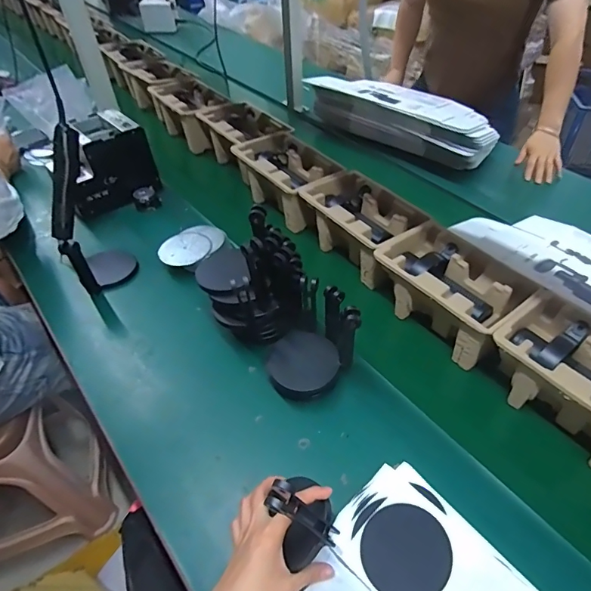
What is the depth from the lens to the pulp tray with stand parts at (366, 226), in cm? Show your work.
Edge pixels: (299, 191), (429, 218)
Physical size across the line of sight ≈ 25.2 cm
Size in pixels = √((429 - 299)² + (218 - 191)²) = 133 px
Focal length ≈ 430 px
Depth = focal length × physical size / size in pixels = 430 × 25.2 / 133 = 81.5 cm
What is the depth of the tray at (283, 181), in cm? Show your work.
Edge pixels: (231, 149), (343, 169)
Physical size across the line of sight ≈ 24.5 cm
Size in pixels = √((343 - 231)² + (169 - 149)²) = 114 px
Depth = focal length × physical size / size in pixels = 430 × 24.5 / 114 = 92.4 cm
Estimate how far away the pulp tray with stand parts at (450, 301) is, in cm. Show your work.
Edge pixels: (374, 250), (492, 343)
Physical size across the line of sight ≈ 24.3 cm
Size in pixels = √((492 - 374)² + (343 - 250)²) = 150 px
Depth = focal length × physical size / size in pixels = 430 × 24.3 / 150 = 69.7 cm
